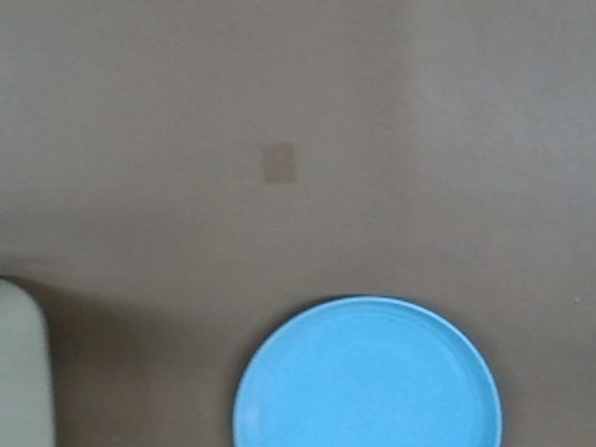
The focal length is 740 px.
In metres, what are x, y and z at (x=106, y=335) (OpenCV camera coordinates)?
(-0.149, 0.087, 0.569)

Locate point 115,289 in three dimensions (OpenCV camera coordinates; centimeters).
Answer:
(-14.1, 5.1, 56.6)

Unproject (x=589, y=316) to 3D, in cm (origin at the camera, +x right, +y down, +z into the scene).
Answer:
(22.2, 7.1, 56.9)

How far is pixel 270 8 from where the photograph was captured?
0.547 metres

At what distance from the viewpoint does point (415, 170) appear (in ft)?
1.832

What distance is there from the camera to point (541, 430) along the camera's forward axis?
1.893ft

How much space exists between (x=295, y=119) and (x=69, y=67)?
17.3 centimetres

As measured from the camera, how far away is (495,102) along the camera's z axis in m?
0.554

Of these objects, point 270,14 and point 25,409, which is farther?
point 270,14

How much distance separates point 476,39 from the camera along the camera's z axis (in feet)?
1.803

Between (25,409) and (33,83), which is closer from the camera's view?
(25,409)

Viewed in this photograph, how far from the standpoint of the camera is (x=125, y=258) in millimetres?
564

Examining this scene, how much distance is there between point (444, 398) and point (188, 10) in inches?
13.75

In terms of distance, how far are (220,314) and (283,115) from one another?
0.159 meters

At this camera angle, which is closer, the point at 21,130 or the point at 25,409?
the point at 25,409

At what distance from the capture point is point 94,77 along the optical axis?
551mm

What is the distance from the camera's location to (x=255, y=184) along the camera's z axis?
559 mm

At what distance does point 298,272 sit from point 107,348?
0.160 m

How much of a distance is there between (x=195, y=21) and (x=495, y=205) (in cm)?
26.3

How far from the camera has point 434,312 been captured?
1.864 ft

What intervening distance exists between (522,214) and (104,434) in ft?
1.198
